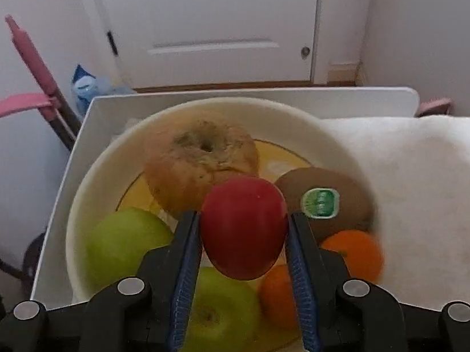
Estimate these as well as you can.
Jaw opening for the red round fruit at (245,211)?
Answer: 2.8cm
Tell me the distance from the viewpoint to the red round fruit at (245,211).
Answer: 10.6cm
